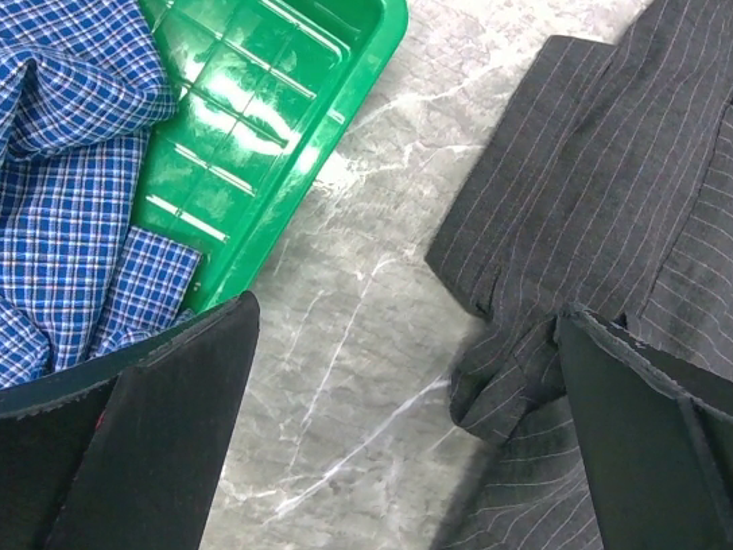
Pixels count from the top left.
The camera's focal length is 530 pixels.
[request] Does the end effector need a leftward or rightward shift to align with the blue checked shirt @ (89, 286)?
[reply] left
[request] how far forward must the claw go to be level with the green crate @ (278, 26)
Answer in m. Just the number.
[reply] 0.170
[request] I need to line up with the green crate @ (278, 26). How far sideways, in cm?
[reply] 7.1 to the left
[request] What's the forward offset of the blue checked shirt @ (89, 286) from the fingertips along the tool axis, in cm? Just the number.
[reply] 4.6
